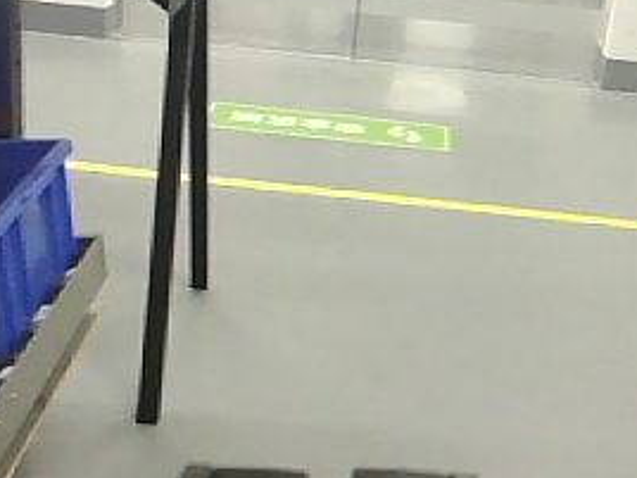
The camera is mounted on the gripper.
> From the camera, how far is pixel (305, 198) in feet? Format: JSON
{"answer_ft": 9.8}
> distance from camera to pixel (324, 279) in feet? Format: JSON
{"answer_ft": 8.3}
> Compare the depth of pixel (158, 272) and pixel (376, 170). Which is farther? Format: JSON
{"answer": "pixel (376, 170)"}
> Need the closer of pixel (621, 405) and pixel (10, 253) to the camera. Format: JSON
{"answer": "pixel (10, 253)"}
> camera to pixel (62, 274) distance pls
Give it in feet. Format: JSON
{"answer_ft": 5.2}
> Compute the norm of the vector from pixel (324, 279) to pixel (305, 198). Give it in feet. Format: JSON
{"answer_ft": 1.7}
